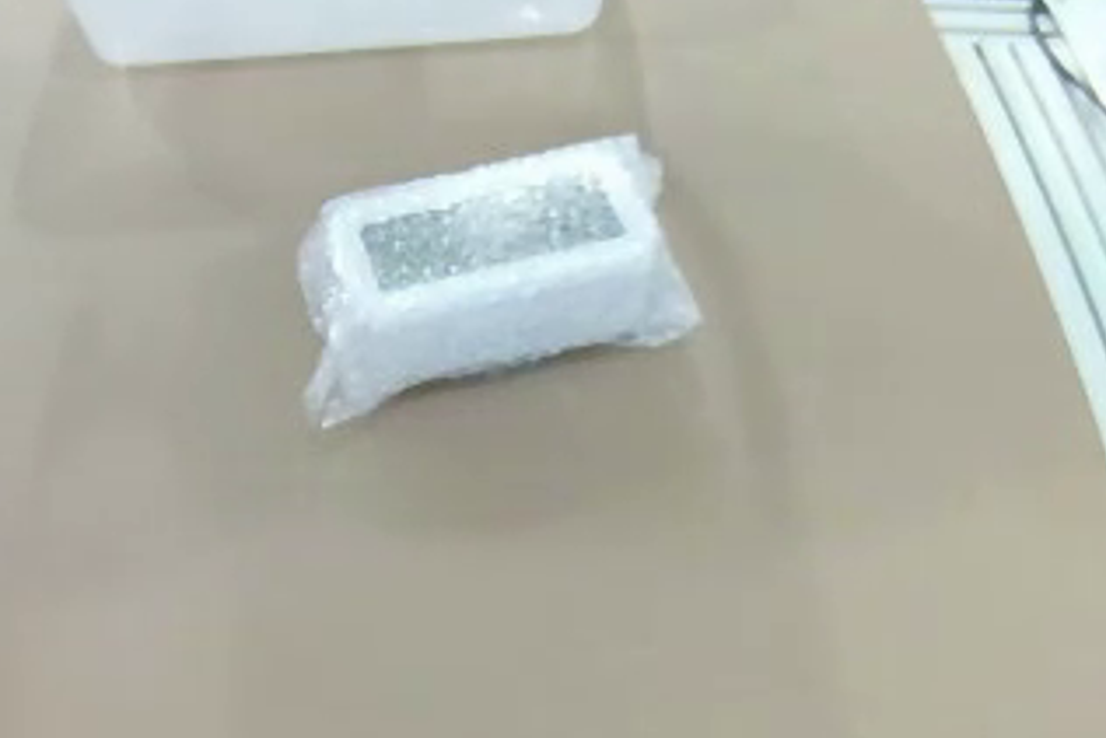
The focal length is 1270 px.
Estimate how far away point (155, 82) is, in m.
0.689
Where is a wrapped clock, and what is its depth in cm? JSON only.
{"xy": [491, 274], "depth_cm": 51.8}
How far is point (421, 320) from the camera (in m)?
0.515
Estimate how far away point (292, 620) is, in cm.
51.0
